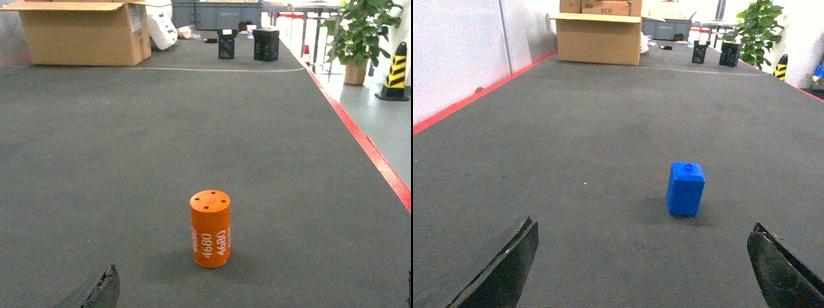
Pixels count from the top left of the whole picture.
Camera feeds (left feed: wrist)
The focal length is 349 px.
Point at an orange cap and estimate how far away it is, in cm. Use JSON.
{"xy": [210, 229], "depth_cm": 37.5}
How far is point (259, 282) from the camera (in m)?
0.38
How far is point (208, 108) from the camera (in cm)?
96.5
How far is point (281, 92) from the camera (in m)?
1.10
